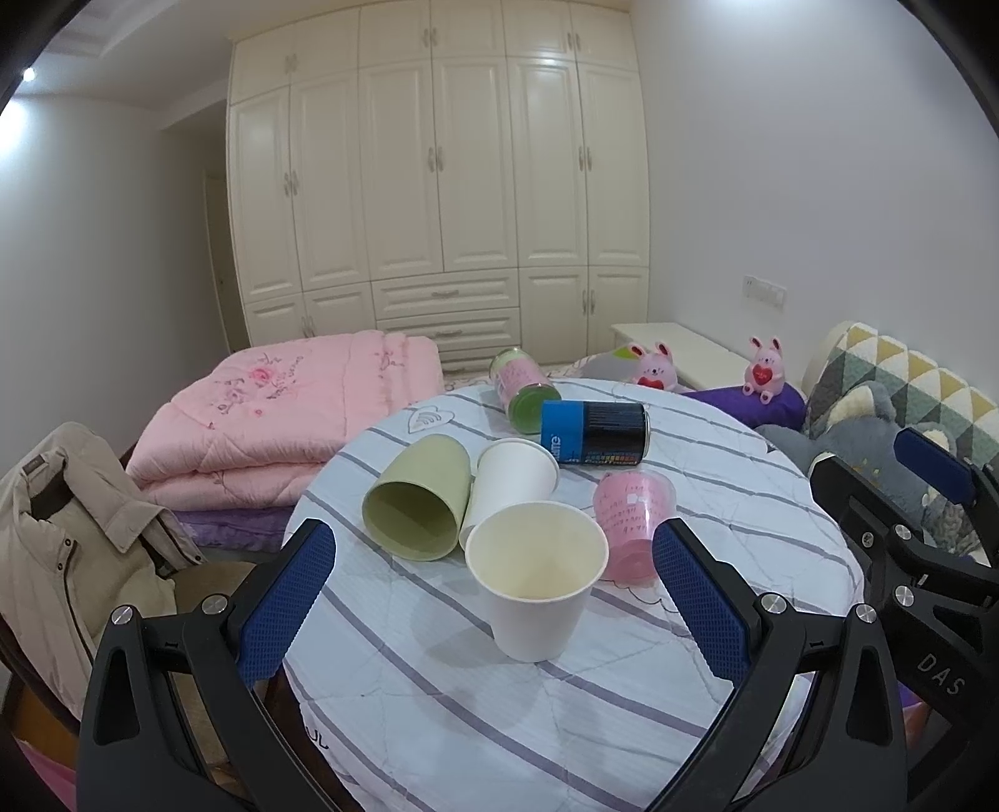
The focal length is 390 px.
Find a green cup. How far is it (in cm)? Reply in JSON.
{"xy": [415, 498], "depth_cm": 34.2}
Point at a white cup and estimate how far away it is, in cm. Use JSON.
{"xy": [534, 578], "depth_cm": 23.7}
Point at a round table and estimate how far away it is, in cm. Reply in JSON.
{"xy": [625, 717], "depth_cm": 15.6}
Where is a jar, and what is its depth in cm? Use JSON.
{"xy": [522, 391], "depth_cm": 42.7}
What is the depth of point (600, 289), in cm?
204.1
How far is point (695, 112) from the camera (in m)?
1.187
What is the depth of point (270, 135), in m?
1.410
